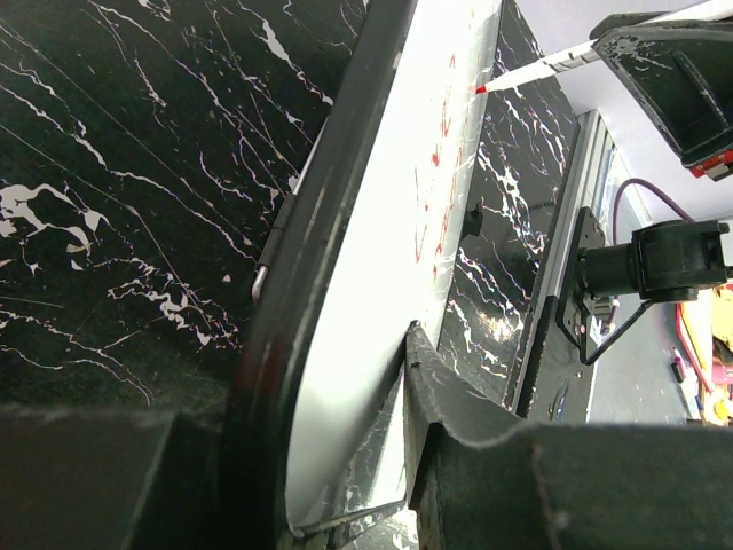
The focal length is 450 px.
Prompt: Compute the depth of pixel <45, 54> in camera coordinates. (Unit: cm) Round it. Write numbers in words.
Response: twenty-one centimetres

Prompt: Compute the depth of pixel <286, 306> in camera coordinates. (Unit: cm) Round it. Write numbers in words.
Response: seven centimetres

Prompt: Compute the depth of pixel <42, 22> in camera coordinates. (Unit: cm) Round it. Write numbers in words.
Response: twenty-one centimetres

Prompt: Compute the depth of pixel <20, 209> in camera coordinates. (Unit: cm) Round it. Write numbers in words.
Response: twenty centimetres

Prompt: Compute the depth of pixel <361, 499> in camera coordinates. (Unit: cm) Round it. Write numbers in words.
Response: twelve centimetres

Prompt: Compute the depth of pixel <544, 52> in camera coordinates. (Unit: cm) Round it. Write numbers in words.
Response: sixty-two centimetres

